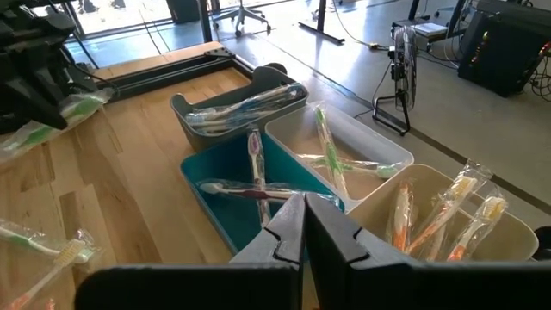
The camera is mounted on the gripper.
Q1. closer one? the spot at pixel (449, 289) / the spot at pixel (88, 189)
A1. I'd say the spot at pixel (449, 289).

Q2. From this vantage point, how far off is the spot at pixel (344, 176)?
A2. Around 40.1cm.

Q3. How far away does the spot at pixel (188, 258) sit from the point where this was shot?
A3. 32.7cm, roughly.

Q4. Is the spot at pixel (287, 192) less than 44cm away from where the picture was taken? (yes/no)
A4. yes

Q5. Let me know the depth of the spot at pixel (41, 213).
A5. 37.1cm, roughly.

